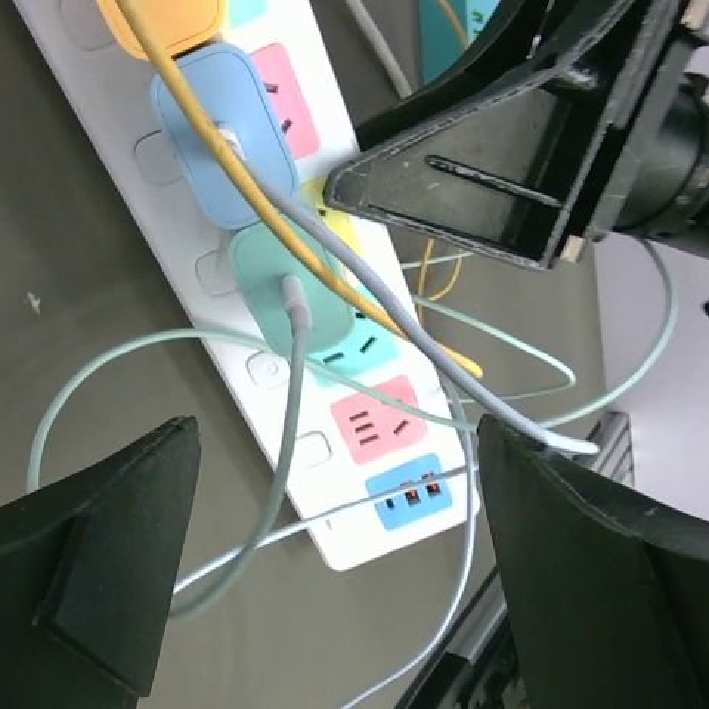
* **the teal plug at 296,288 ahead of fingertips along the tool axis:** 4 cm
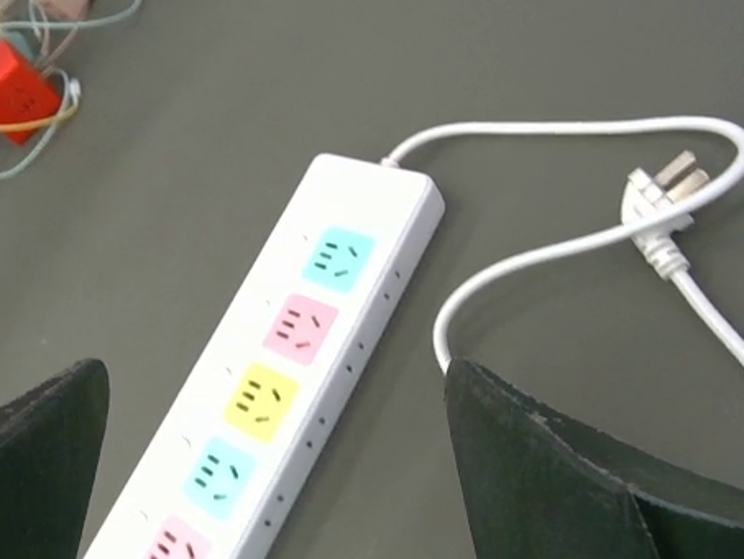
* **the white power strip at 260,415 ahead of fingertips along the tool axis:** 8 cm
